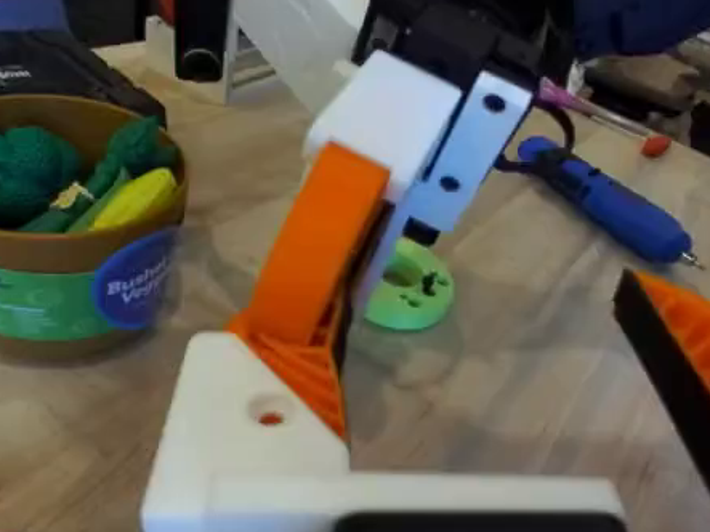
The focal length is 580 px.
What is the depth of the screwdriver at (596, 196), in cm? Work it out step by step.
Actual size ~ 21.9 cm
Edges: (521, 146), (703, 267)
Size in the image = sqrt((703 - 521)**2 + (267 - 146)**2) = 219 px
Depth = focal length * actual size / size in the image = 580 * 21.9 / 219 = 58.0 cm
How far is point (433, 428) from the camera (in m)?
0.349
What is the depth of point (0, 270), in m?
0.263
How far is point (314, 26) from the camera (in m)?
0.234
